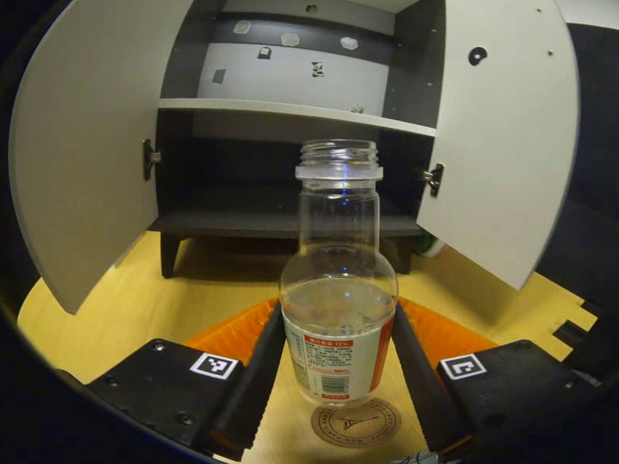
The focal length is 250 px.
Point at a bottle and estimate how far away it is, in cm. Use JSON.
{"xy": [338, 276], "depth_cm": 10.5}
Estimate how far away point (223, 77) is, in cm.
49.7
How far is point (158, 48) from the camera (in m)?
0.195
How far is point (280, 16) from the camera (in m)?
0.478
